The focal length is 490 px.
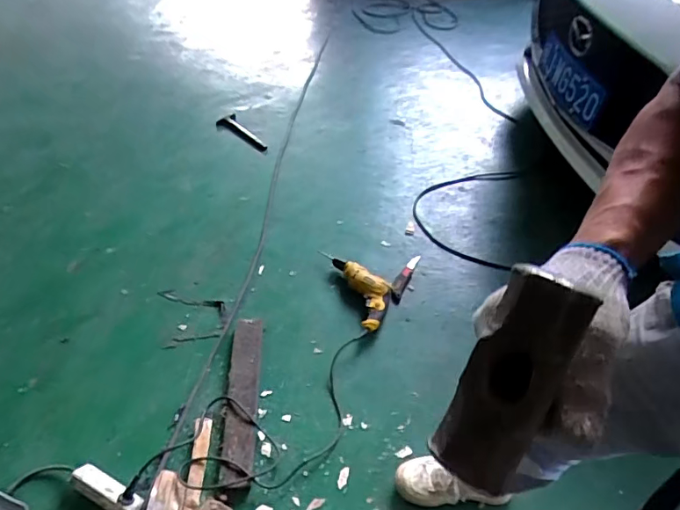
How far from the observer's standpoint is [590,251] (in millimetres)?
319

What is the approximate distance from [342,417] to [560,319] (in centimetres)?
110.2

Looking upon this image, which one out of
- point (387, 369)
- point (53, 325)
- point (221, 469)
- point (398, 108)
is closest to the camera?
point (221, 469)

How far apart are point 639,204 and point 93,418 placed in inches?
50.49

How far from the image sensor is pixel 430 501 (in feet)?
3.573

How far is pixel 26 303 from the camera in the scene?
1574mm

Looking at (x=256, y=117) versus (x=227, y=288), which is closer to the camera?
(x=227, y=288)

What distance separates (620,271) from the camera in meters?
0.311

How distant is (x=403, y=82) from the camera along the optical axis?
245.4 centimetres

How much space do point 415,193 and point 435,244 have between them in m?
0.276

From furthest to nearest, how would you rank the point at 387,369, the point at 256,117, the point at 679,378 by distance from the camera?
the point at 256,117
the point at 387,369
the point at 679,378

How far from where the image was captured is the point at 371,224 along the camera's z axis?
5.637ft

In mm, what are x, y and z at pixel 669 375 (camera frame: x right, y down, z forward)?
(356, 129, 525)

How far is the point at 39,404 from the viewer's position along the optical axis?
4.249 ft

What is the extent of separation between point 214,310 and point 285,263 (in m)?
0.275

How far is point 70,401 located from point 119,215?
80.8 centimetres

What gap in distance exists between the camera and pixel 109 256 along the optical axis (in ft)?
5.572

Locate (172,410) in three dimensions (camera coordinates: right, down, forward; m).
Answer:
(-0.430, 0.398, 1.269)

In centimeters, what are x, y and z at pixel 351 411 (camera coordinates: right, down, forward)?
(3.1, 39.9, 125.2)

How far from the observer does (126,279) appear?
1.616 m

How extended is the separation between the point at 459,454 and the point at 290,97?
8.661 ft

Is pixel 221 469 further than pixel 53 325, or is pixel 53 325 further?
pixel 53 325

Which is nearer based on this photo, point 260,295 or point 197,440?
point 197,440
